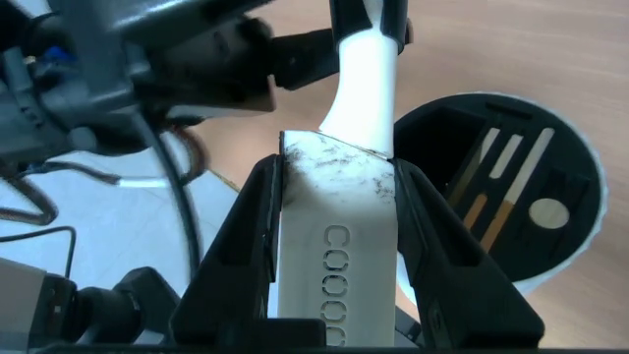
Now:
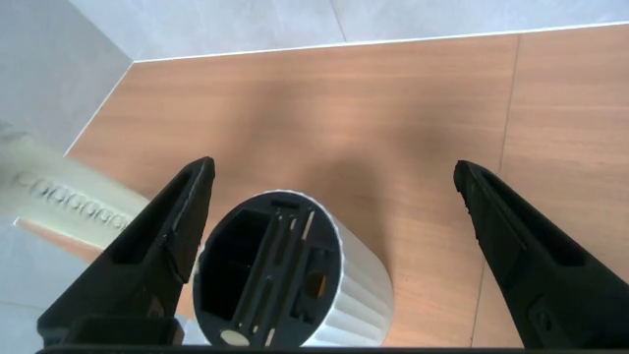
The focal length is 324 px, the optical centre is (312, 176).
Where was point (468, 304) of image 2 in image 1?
out of view
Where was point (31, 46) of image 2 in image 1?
out of view
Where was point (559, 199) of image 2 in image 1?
out of view
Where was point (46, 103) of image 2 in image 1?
out of view
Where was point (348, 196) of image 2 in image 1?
hidden
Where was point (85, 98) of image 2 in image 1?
out of view
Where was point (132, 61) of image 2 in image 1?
out of view
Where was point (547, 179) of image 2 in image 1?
out of view
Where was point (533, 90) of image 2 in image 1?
out of view
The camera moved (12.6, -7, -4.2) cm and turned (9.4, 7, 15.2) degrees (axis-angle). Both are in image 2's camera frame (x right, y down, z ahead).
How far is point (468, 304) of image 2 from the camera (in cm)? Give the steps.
Match in image 1: out of view, so can't triangulate
Estimated depth ≈ 38.0 cm
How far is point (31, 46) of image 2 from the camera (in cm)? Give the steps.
Match in image 1: out of view, so can't triangulate
Estimated depth ≈ 81.9 cm
